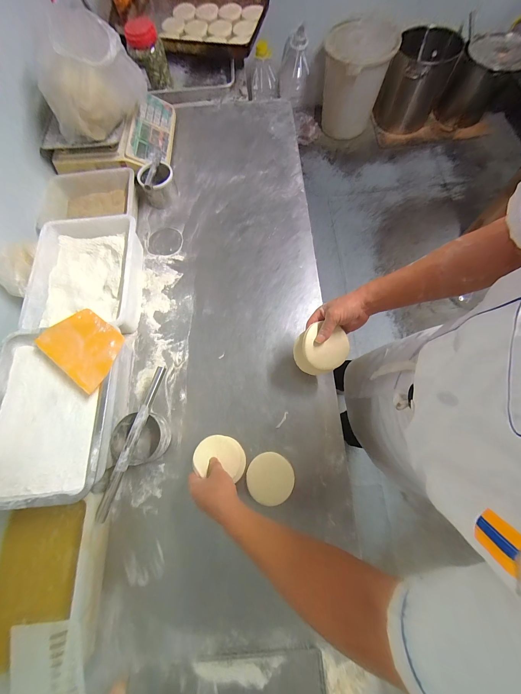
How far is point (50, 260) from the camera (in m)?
0.631
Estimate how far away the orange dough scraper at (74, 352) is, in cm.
54.1
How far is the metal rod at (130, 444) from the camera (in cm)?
51.6
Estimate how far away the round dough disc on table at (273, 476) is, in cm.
53.9
